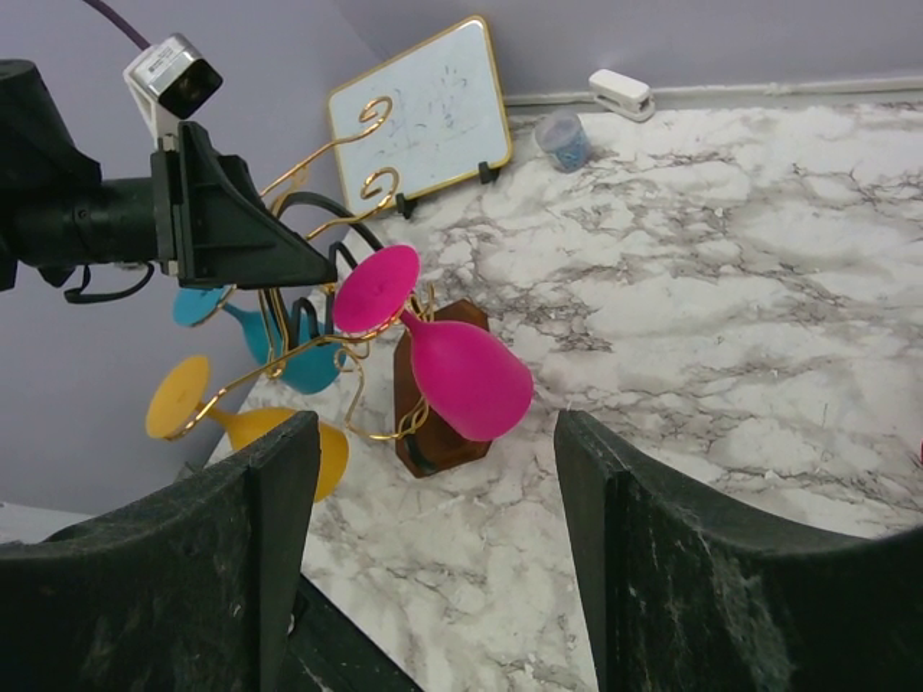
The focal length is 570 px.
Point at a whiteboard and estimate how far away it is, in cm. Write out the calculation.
Position in the image: (447, 126)
Opposite edges: (395, 58), (442, 186)
Apparent span = sqrt((442 - 395)**2 + (186 - 58)**2) = 136 px
Actual span ~ 21.0 cm
Distance = focal length * actual span / apparent span = 570 * 21.0 / 136 = 88.0 cm
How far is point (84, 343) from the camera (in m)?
0.762
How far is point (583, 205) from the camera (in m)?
0.699
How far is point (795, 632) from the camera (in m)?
0.051
